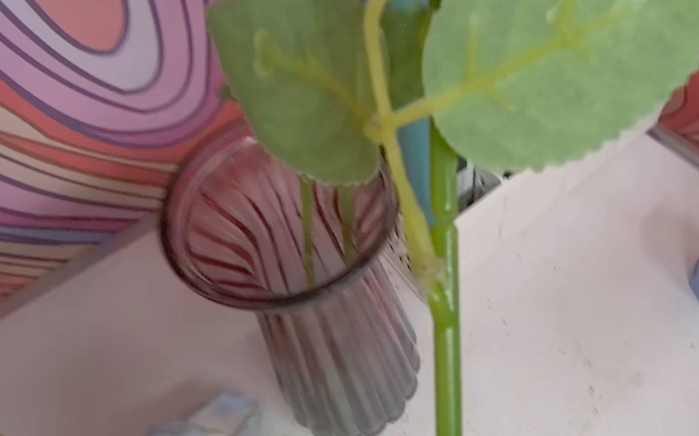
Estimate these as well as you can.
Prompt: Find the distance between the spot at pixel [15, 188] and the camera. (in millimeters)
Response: 448 millimeters

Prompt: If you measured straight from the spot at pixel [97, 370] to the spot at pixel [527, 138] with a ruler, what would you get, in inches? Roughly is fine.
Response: 17 inches

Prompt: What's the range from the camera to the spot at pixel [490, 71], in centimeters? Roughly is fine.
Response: 7 centimeters

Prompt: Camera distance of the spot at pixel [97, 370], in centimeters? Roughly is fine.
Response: 42 centimeters

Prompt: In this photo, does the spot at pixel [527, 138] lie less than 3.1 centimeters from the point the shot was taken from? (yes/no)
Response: no

